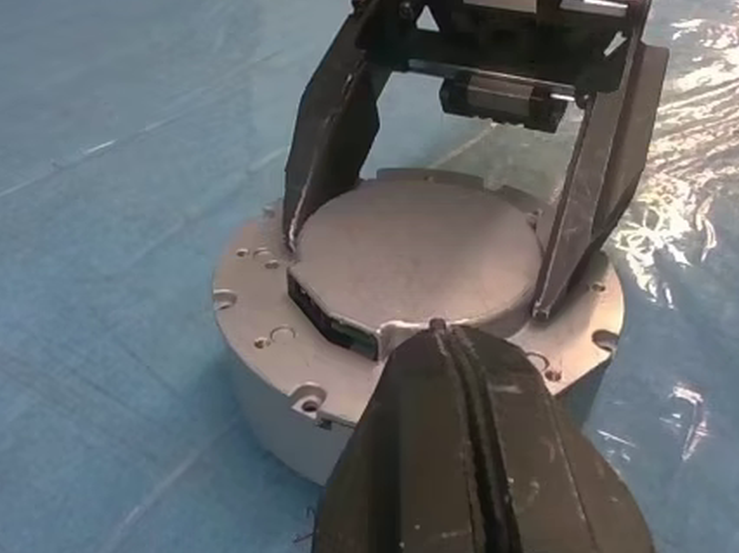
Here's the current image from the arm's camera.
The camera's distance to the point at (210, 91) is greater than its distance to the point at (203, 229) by 9.2 centimeters.
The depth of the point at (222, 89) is 33.3 centimeters.
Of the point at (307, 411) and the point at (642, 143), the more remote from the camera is the point at (642, 143).
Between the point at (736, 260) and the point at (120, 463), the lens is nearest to the point at (120, 463).
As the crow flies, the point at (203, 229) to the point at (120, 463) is 9.7 centimeters.
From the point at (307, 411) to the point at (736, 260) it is 17.2 centimeters.
